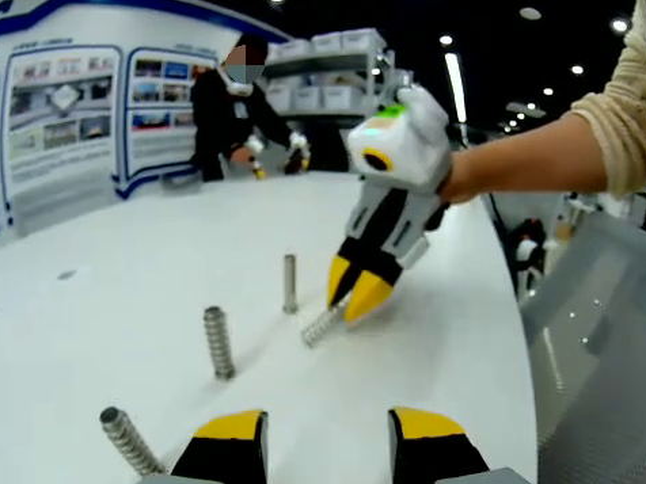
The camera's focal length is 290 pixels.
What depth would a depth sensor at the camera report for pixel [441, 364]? 8.2 in
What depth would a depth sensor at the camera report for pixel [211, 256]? 15.9 in
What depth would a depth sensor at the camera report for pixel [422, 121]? 7.6 in
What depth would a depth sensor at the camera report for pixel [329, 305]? 10.1 in
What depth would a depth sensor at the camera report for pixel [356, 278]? 10.4 in
